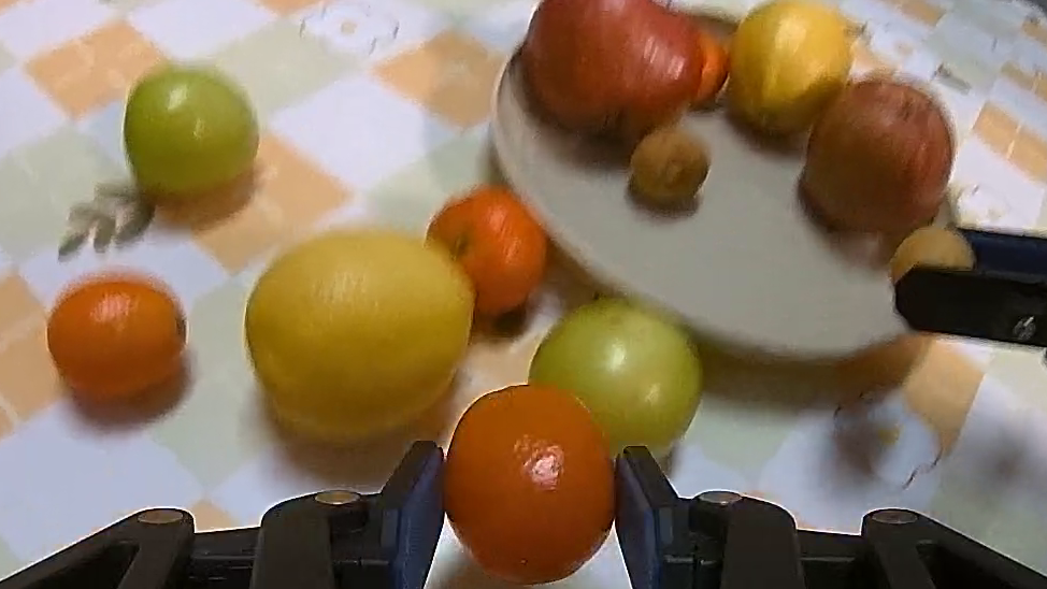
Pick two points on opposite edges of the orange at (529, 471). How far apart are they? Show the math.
True size ≈ 4.1 cm
Endpoints: (529, 384), (529, 585)
Apparent size = 585 − 384 = 201 px
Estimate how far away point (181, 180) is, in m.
0.246
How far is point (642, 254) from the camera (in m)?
0.281
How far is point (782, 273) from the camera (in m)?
0.288
